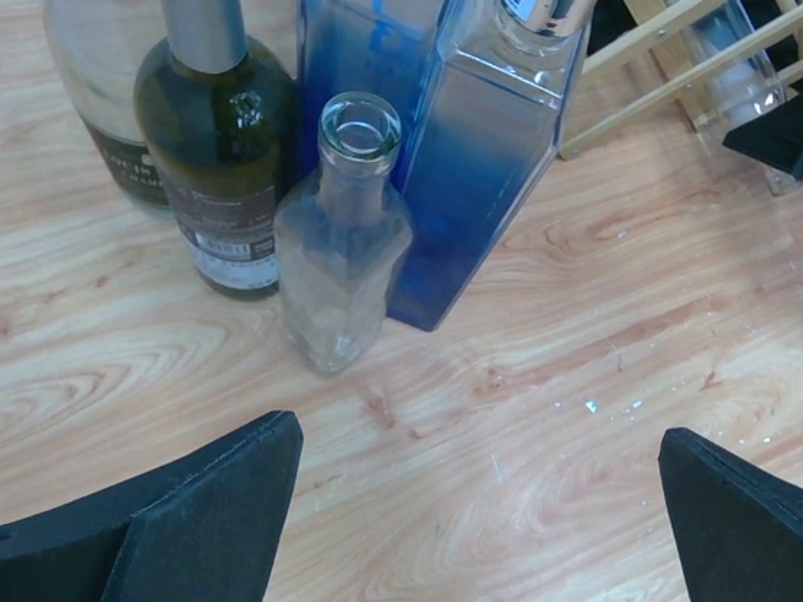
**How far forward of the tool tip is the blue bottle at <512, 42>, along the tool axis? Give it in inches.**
5.8 inches

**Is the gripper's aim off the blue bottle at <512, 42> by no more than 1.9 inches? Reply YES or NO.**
YES

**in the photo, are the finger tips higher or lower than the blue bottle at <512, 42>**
lower

